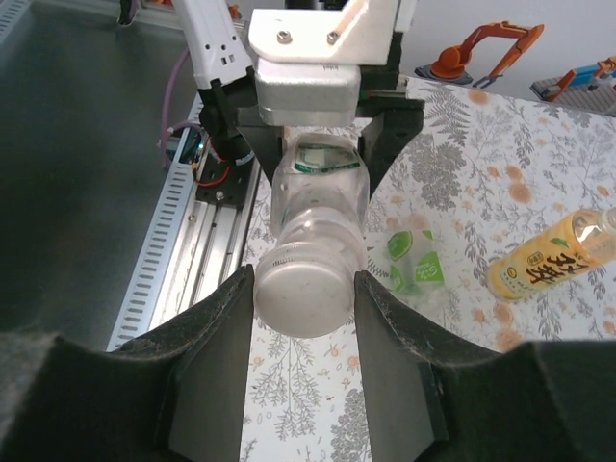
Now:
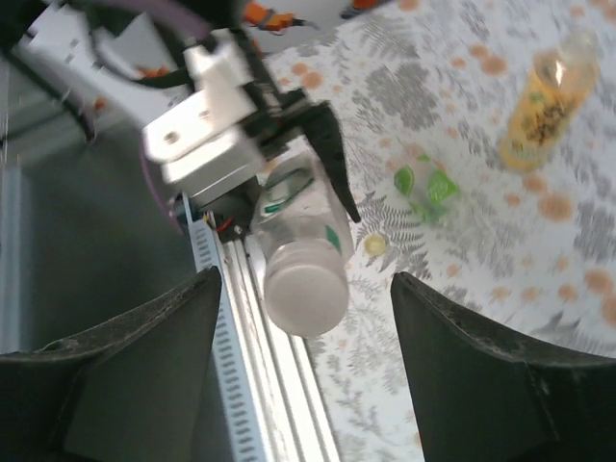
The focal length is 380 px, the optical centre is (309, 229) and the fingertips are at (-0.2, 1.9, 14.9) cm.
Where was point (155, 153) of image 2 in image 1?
[255, 42]
